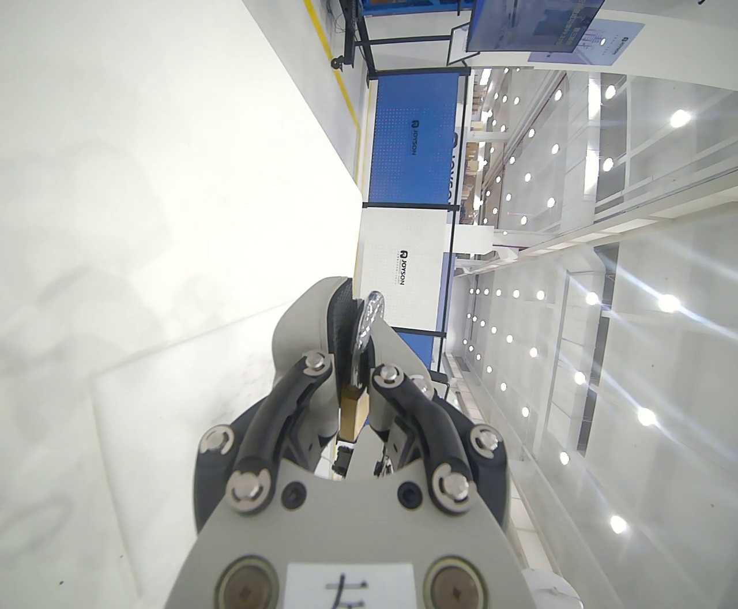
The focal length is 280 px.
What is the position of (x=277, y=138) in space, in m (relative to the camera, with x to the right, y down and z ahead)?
(-0.090, -0.180, 0.295)

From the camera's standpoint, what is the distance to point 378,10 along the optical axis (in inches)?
84.22

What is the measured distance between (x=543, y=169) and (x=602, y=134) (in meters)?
1.216

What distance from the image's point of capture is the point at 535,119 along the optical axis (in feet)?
18.663

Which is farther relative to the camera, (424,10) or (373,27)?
(373,27)

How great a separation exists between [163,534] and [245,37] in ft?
1.383

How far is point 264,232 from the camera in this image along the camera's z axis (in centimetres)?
30.0

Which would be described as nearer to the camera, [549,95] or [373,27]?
[373,27]

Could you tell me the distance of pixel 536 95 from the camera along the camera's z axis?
5290 mm

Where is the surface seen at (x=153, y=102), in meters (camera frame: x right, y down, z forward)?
(-0.127, -0.124, 0.159)

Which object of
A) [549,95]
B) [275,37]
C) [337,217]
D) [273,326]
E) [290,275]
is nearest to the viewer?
[273,326]

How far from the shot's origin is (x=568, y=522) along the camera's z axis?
447.7 centimetres

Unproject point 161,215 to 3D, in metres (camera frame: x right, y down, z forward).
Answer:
(-0.132, -0.058, 0.178)

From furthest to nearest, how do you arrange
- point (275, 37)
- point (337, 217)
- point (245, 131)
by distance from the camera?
point (275, 37) > point (337, 217) > point (245, 131)

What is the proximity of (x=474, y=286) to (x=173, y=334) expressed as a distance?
7.795 meters

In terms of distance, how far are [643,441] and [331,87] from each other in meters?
5.642

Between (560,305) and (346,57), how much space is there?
17.928 ft

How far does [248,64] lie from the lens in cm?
23.1

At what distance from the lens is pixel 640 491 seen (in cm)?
344.1

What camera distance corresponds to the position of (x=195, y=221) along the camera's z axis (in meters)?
0.207

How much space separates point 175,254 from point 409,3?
312.3 centimetres

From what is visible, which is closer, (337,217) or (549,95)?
(337,217)

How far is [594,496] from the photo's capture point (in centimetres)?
409.4
